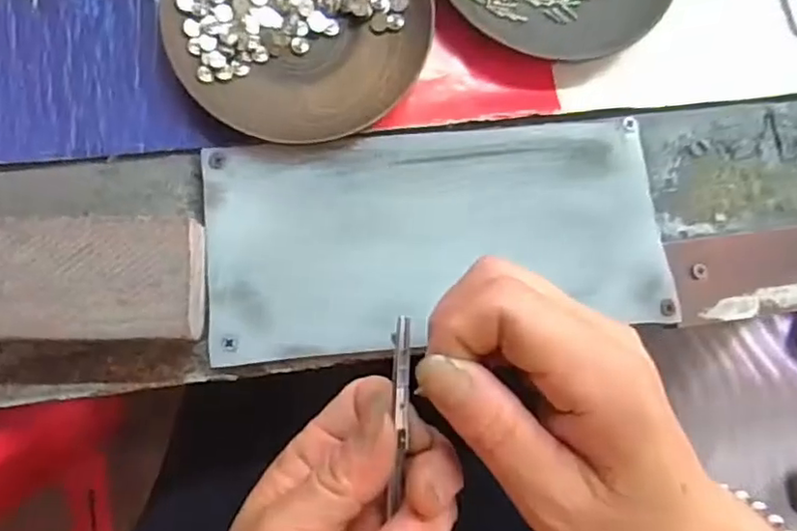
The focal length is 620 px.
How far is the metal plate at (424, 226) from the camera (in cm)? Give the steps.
Opposite edges: (205, 259), (655, 214)
True span ≈ 19.7 cm
Span in the image = sqrt((655 - 205)^2 + (259 - 214)^2) = 452 px
Distance from the camera = focal length * true span / span in the image = 620 * 19.7 / 452 = 27.0 cm
